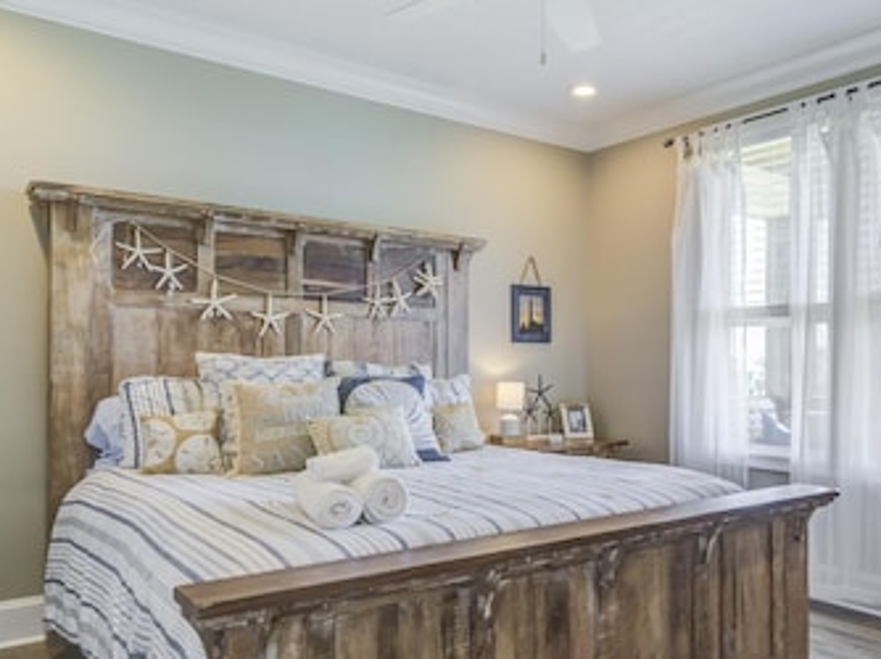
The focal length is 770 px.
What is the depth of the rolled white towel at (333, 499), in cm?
197.5
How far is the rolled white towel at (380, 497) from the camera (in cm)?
205.5
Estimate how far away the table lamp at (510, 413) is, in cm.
464.8
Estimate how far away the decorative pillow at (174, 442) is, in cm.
299.8
